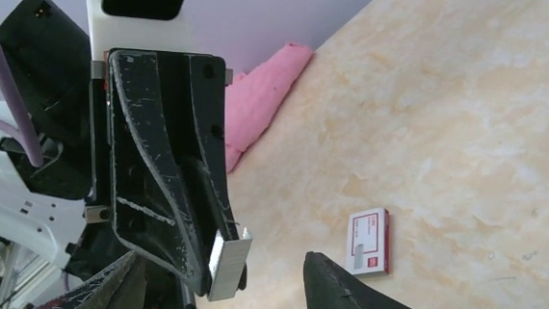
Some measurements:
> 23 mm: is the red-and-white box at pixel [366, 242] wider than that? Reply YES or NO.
YES
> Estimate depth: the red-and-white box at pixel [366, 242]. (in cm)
39.5 cm
